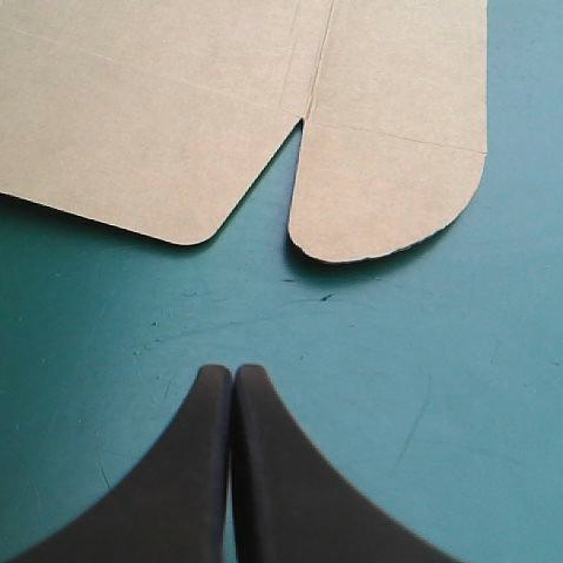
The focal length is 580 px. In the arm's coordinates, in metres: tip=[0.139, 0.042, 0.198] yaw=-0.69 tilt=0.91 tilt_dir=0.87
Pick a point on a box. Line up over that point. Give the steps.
Box: pixel (204, 117)
Going straight down, the gripper lands at: (217, 500)
Error right in the picture ≈ -0.013 m
Error up in the picture ≈ 0.193 m
Picture right, in the arm's axes = (cos(yaw), sin(yaw)) = (cos(-0.69), sin(-0.69)) = (0.771, -0.637)
Picture up, in the arm's axes = (-sin(yaw), cos(yaw)) = (0.637, 0.771)
Move = error right * picture right + error up * picture up = -0.013 * (0.771, -0.637) + 0.193 * (0.637, 0.771) = (0.113, 0.157) m
New position = tip + move = (0.139, 0.042) + (0.113, 0.157) = (0.252, 0.199) m
Length of the move = sqrt(0.113^2 + 0.157^2) = 0.193 m
Lined up already (within 0.02 m)? 0.193 >= 0.02, so no
